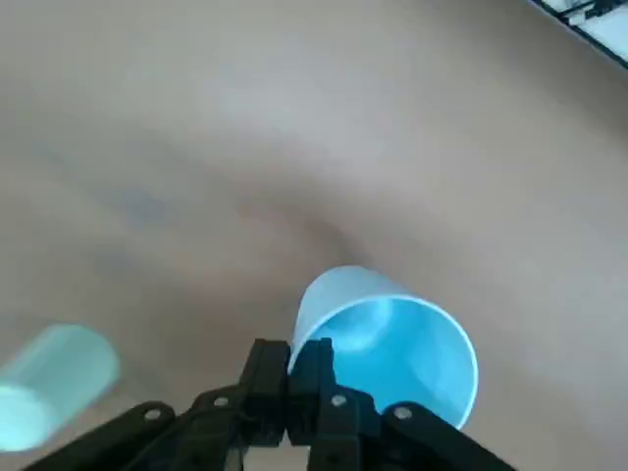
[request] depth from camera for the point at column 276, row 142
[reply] ~311 millimetres.
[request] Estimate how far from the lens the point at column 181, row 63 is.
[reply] ~297 millimetres.
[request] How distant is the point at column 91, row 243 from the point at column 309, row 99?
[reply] ~223 millimetres.
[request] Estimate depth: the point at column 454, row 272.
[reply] ~337 millimetres.
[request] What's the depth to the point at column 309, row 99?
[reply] ~304 millimetres.
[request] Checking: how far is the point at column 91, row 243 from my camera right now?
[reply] ~326 millimetres.
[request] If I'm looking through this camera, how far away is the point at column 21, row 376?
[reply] ~278 millimetres.
